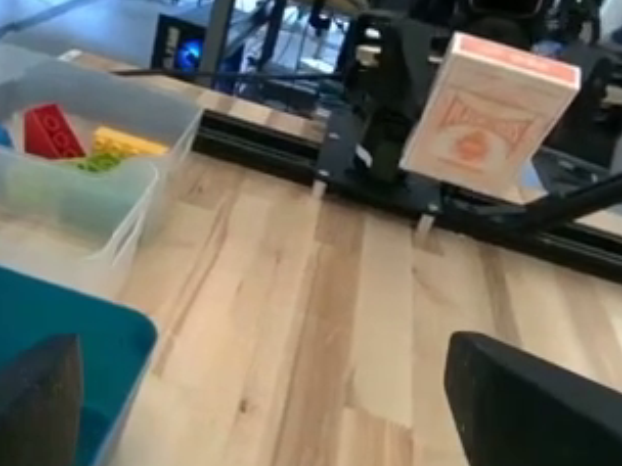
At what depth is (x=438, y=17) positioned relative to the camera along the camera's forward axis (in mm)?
562

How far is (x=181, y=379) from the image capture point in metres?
0.388

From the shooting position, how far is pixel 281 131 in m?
0.720

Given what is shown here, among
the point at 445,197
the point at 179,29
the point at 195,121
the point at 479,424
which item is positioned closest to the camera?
the point at 479,424

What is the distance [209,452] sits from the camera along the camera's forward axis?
34.8 cm

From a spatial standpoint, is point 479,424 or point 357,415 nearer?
point 479,424

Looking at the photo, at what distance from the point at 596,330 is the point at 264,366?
0.312 metres

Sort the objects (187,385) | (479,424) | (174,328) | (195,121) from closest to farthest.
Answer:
1. (479,424)
2. (187,385)
3. (174,328)
4. (195,121)

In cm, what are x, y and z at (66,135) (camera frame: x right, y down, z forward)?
(-20.8, -8.3, 54.1)

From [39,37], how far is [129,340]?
3.263 meters

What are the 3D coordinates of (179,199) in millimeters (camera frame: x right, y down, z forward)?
(-117, -30, 574)

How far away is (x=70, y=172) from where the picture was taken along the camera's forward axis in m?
0.438

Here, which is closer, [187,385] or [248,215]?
[187,385]

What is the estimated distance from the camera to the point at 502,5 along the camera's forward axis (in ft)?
1.484

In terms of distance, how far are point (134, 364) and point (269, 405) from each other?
0.102m

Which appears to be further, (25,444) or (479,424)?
(479,424)

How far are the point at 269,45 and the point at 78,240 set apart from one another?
100.96 inches

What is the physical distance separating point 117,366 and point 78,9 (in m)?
3.842

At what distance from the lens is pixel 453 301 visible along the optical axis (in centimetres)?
56.1

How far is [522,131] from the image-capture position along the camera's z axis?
38.7 centimetres

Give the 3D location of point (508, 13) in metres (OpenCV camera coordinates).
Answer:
(0.125, -0.142, 0.453)

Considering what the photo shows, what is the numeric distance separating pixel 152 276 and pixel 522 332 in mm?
296

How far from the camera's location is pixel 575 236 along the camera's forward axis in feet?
2.299
